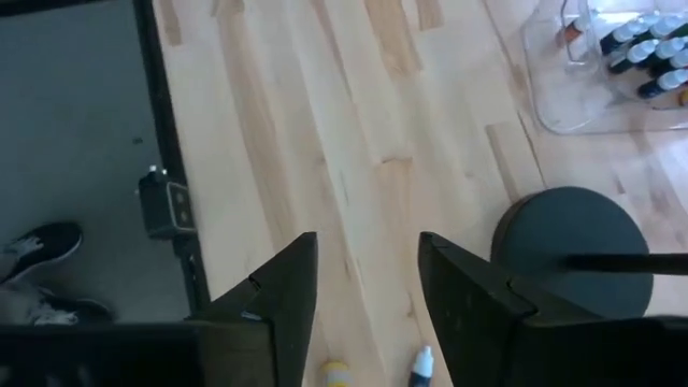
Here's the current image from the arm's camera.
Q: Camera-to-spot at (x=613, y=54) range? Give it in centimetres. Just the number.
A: 40.5
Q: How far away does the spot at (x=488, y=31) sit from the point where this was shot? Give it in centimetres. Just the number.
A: 40.7
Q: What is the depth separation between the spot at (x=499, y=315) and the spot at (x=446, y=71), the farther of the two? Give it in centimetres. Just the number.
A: 32.3
